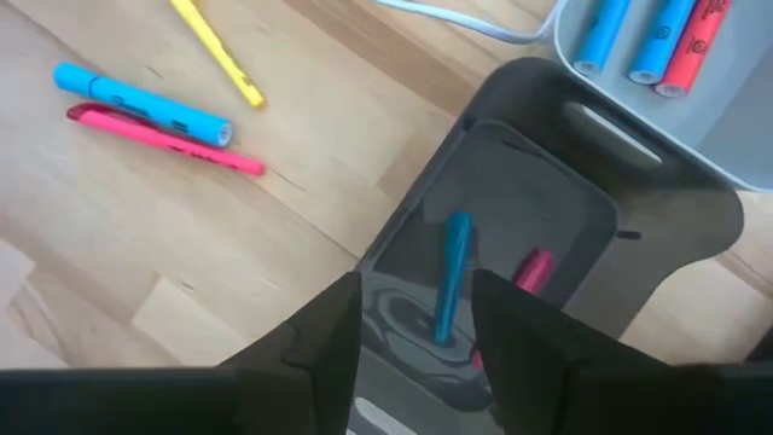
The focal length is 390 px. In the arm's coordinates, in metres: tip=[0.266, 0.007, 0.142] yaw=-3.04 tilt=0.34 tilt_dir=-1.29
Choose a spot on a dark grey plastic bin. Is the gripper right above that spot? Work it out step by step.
Dark grey plastic bin: at (676, 212)
Going straight down, the gripper lands at: (414, 242)
Error right in the image ~ 0.140 m
Error up in the image ~ 0.021 m
Image right, in the arm's axes = (cos(yaw), sin(yaw)) = (cos(-3.04), sin(-3.04)) = (-0.995, -0.101)
Image up, in the arm's axes = (-sin(yaw), cos(yaw)) = (0.101, -0.995)
Move = error right * image right + error up * image up = 0.140 * (-0.995, -0.101) + 0.021 * (0.101, -0.995) = (-0.137, -0.035) m
Goal = tip + move = (0.266, 0.007) + (-0.137, -0.035) = (0.129, -0.028) m
Length of the move = sqrt((-0.137)**2 + (-0.035)**2) = 0.141 m
Lined up (within 0.02 m)? 0.141 >= 0.02, so no
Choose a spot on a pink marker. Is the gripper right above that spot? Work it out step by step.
Pink marker: at (163, 138)
Going straight down, the gripper lands at: (414, 242)
Error right in the image ~ -0.167 m
Error up in the image ~ 0.069 m
Image right, in the arm's axes = (cos(yaw), sin(yaw)) = (cos(-3.04), sin(-3.04)) = (-0.995, -0.101)
Image up, in the arm's axes = (-sin(yaw), cos(yaw)) = (0.101, -0.995)
Move = error right * image right + error up * image up = -0.167 * (-0.995, -0.101) + 0.069 * (0.101, -0.995) = (0.173, -0.052) m
Goal = tip + move = (0.266, 0.007) + (0.173, -0.052) = (0.439, -0.045) m
Length of the move = sqrt(0.173**2 + (-0.052)**2) = 0.181 m
Lined up (within 0.02 m)? 0.181 >= 0.02, so no
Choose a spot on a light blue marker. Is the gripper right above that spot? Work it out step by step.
Light blue marker: at (143, 103)
Going straight down, the gripper lands at: (414, 242)
Error right in the image ~ -0.177 m
Error up in the image ~ 0.091 m
Image right, in the arm's axes = (cos(yaw), sin(yaw)) = (cos(-3.04), sin(-3.04)) = (-0.995, -0.101)
Image up, in the arm's axes = (-sin(yaw), cos(yaw)) = (0.101, -0.995)
Move = error right * image right + error up * image up = -0.177 * (-0.995, -0.101) + 0.091 * (0.101, -0.995) = (0.185, -0.073) m
Goal = tip + move = (0.266, 0.007) + (0.185, -0.073) = (0.451, -0.066) m
Length of the move = sqrt(0.185**2 + (-0.073)**2) = 0.199 m
Lined up (within 0.02 m)? 0.199 >= 0.02, so no
